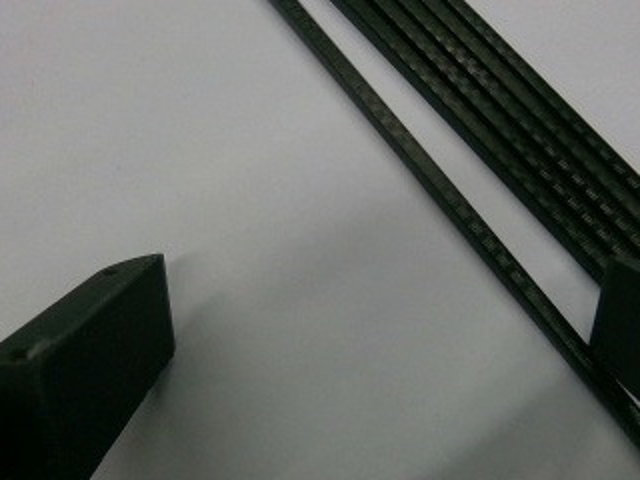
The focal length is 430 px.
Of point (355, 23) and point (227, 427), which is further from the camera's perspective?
point (355, 23)

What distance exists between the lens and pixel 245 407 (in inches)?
3.72

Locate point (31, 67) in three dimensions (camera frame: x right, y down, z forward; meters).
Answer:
(-0.087, -0.052, 0.133)

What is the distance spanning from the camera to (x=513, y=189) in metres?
0.11

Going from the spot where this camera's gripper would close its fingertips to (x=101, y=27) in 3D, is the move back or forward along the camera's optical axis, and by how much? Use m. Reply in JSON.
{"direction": "forward", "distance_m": 0.027}

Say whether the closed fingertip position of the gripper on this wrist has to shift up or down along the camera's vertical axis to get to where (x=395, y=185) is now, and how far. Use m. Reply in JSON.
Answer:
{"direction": "up", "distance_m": 0.021}

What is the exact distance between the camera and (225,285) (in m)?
0.10

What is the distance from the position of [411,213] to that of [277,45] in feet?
0.22

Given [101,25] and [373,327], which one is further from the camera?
[101,25]

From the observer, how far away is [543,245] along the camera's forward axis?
10.6 centimetres

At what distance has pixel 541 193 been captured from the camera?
4.23 inches

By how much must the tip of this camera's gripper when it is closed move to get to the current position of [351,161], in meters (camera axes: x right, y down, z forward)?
(-0.008, -0.028, 0.005)

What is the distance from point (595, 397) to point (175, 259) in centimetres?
9.8

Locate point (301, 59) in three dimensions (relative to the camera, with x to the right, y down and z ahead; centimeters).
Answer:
(-0.6, -5.5, 13.1)

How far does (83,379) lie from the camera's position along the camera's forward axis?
6.2cm

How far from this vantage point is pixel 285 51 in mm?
132

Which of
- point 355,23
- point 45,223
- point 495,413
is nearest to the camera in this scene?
point 495,413

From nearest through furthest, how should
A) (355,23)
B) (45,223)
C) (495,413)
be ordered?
(495,413), (45,223), (355,23)

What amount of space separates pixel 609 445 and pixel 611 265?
0.135 feet

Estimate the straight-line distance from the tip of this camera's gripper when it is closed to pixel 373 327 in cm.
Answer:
1.9

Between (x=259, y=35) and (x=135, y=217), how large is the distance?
68mm

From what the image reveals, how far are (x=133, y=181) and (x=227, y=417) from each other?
2.58 inches

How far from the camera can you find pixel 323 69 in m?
0.13

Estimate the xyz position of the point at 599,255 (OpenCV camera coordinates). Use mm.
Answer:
(68, 4, 101)

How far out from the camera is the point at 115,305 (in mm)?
70

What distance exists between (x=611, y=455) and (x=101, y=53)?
0.561 ft

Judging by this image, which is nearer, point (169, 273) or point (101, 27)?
point (169, 273)
